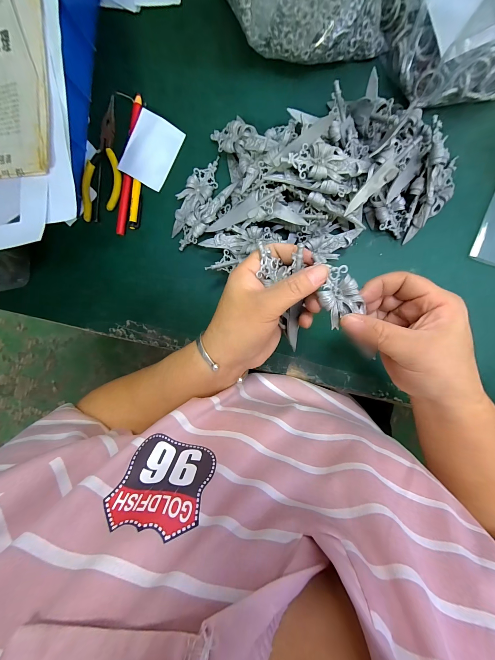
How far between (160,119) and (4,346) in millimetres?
1404

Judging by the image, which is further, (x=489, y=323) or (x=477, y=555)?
(x=489, y=323)

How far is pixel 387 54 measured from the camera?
279 millimetres

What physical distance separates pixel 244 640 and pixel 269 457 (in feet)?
0.35

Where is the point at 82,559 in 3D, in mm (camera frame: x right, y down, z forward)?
(-77, 108, 121)

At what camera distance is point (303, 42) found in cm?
25.3

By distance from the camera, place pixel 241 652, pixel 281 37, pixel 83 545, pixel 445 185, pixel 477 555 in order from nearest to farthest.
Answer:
1. pixel 241 652
2. pixel 83 545
3. pixel 477 555
4. pixel 281 37
5. pixel 445 185

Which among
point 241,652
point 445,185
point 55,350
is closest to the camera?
point 241,652

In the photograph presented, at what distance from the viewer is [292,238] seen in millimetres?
298

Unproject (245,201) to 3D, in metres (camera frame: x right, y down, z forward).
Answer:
(-0.002, -0.138, 0.276)

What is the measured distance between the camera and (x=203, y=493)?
159mm

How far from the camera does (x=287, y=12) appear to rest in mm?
244

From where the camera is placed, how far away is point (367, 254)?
0.30 metres

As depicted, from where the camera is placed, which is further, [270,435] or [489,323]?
[489,323]

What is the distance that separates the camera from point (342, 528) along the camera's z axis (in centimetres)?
16.3

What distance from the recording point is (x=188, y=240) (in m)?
0.30

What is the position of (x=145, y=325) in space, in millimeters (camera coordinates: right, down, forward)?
(-129, -6, 326)

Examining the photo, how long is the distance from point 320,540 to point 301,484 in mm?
51

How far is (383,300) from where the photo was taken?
0.22 meters

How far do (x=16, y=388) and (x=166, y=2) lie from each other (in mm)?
1538

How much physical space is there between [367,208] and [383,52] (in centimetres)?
16.5

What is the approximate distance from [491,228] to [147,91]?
0.43 meters

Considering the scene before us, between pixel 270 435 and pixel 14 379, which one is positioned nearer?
pixel 270 435
